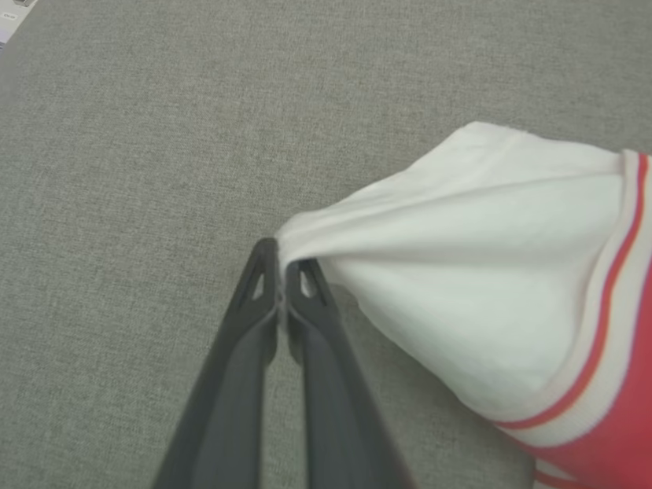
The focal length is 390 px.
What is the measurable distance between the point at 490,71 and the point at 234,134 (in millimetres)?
138

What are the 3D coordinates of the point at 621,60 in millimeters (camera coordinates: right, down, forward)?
(157, -99, 219)

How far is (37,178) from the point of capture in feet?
0.584

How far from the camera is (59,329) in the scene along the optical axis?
153mm

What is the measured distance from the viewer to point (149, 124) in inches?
7.48

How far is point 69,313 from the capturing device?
156 mm

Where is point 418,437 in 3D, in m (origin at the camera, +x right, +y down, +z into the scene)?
(0.034, 0.072, 0.154)

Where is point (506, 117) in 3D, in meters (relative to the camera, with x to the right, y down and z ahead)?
(0.088, -0.063, 0.200)

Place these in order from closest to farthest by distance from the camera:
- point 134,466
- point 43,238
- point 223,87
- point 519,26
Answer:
point 134,466, point 43,238, point 223,87, point 519,26

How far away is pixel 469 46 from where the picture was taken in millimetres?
216

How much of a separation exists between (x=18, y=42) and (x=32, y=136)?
0.342 ft

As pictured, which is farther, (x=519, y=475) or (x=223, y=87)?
(x=223, y=87)

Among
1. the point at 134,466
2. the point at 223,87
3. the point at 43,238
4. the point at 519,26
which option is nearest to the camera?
the point at 134,466

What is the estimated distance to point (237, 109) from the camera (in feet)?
0.636

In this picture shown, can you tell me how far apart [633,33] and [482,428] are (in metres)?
0.231

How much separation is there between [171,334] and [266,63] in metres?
0.152

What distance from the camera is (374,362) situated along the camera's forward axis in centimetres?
15.9

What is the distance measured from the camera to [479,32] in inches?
8.68

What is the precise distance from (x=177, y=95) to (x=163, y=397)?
6.00 inches

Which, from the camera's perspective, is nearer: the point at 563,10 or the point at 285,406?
the point at 285,406

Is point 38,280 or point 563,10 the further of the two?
point 563,10

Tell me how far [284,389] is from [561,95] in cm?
19.7

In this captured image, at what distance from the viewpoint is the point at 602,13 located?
0.233m
